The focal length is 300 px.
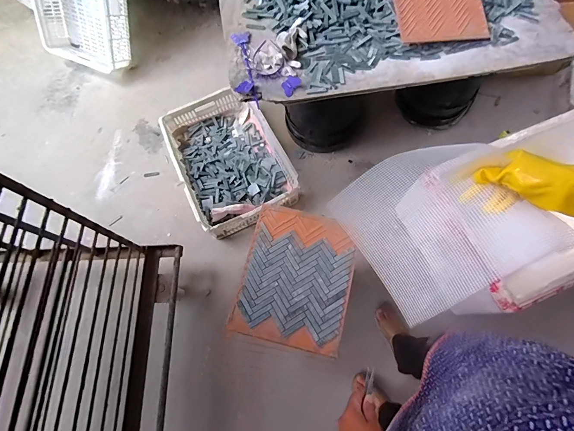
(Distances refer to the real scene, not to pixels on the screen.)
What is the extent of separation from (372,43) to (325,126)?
1.204 feet

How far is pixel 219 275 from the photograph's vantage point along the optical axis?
123.6 centimetres

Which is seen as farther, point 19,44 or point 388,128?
point 19,44

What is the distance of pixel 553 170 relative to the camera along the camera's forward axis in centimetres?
39.4

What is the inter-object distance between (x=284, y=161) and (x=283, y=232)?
1.420ft

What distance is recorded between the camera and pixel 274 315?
802 mm

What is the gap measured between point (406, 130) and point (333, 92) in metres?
0.599

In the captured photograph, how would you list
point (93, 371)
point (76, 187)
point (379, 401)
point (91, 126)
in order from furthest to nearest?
point (91, 126) > point (76, 187) > point (379, 401) > point (93, 371)

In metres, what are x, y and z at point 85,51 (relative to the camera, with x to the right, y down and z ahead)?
(-0.935, -0.758, 1.444)

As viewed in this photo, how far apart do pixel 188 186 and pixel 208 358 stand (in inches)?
26.12

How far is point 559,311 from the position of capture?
116.6cm

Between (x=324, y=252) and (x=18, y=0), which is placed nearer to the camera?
(x=324, y=252)

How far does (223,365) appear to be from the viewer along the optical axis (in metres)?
1.154

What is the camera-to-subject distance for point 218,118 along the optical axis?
1406mm

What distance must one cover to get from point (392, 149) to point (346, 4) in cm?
58.9

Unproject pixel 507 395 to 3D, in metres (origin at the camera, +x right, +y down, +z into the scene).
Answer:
(0.274, 0.224, 0.368)

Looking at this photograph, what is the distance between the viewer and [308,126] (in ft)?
4.111

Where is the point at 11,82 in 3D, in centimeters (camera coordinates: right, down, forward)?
(-123.2, -59.3, 139.6)

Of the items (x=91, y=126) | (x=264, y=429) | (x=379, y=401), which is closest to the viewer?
(x=379, y=401)

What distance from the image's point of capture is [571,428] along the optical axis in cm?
26.4

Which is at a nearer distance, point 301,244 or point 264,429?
point 301,244

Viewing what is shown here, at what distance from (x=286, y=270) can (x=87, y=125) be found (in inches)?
46.38

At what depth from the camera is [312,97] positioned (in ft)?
2.999
